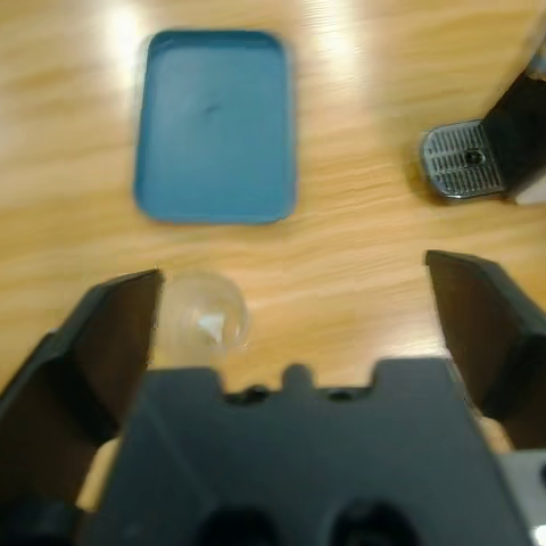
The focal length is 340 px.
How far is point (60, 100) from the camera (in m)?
0.38
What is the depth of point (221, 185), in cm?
36.4
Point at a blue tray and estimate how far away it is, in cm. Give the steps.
Pixel: (215, 162)
Endpoints: (140, 127), (294, 127)
Size in the image = 294 − 140 = 154 px
Physical size ≈ 17.0 cm
Depth = focal length × physical size ÷ size in the image = 340 × 17.0 ÷ 154 = 37.5 cm
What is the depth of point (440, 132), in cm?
35.4
